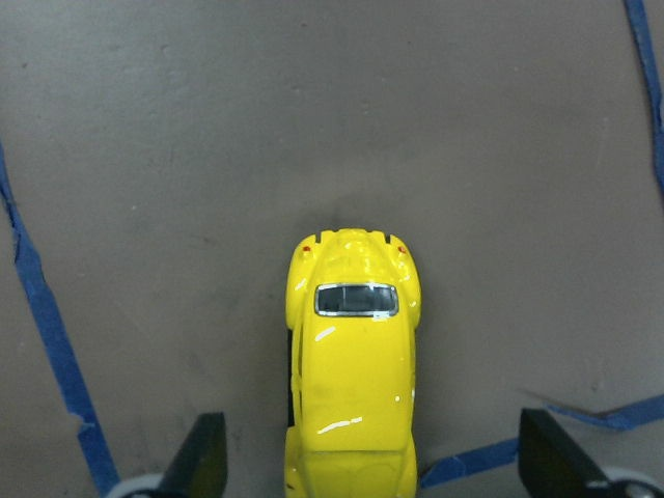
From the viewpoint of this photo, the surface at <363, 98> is 18 cm away.
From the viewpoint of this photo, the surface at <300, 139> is 18 cm away.
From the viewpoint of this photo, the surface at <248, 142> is 18 cm away.
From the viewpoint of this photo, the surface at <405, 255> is 17 cm away.
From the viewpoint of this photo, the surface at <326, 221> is 18 cm away.
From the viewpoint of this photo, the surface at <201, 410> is 19 cm away.
